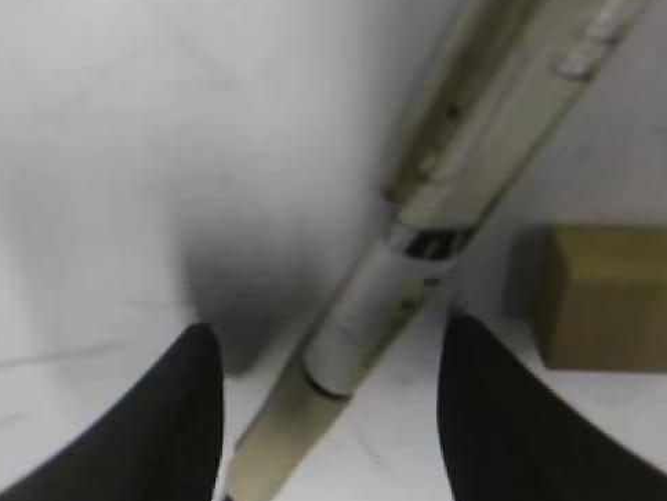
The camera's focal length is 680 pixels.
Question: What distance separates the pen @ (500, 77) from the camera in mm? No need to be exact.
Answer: 86

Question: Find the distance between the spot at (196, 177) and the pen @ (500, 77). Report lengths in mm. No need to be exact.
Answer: 47

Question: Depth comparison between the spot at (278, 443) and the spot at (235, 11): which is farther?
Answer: spot at (278, 443)

